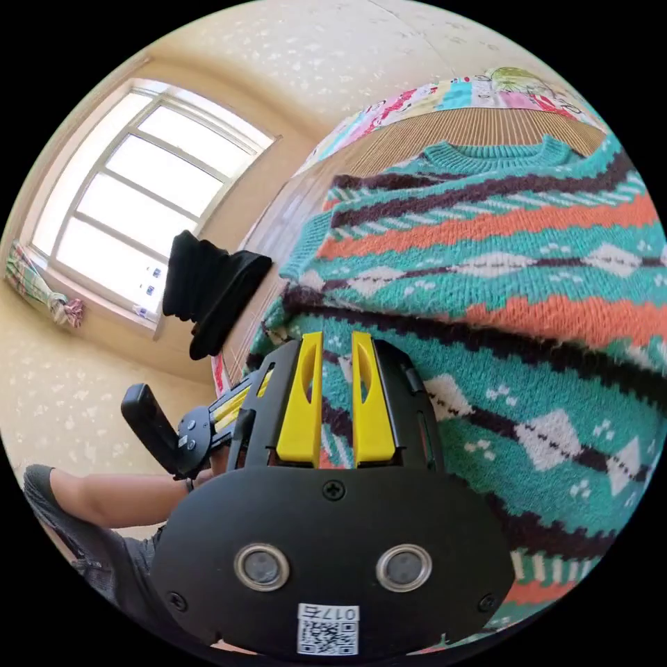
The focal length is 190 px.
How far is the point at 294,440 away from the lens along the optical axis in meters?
0.064

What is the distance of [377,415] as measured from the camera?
0.072 metres

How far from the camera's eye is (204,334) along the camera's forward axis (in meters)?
0.432

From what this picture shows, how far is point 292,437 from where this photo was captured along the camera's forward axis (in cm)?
6.4

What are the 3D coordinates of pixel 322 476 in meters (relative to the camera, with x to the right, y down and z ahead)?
(-0.003, 0.038, 0.048)

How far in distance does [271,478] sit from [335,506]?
0.065 ft

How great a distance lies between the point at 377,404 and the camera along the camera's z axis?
0.076 meters

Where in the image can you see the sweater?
[501,278]

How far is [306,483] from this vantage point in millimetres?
46

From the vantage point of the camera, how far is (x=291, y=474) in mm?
48

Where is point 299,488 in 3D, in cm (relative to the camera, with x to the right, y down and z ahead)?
(-1.0, 4.1, 4.4)

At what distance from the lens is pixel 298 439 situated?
2.51 inches
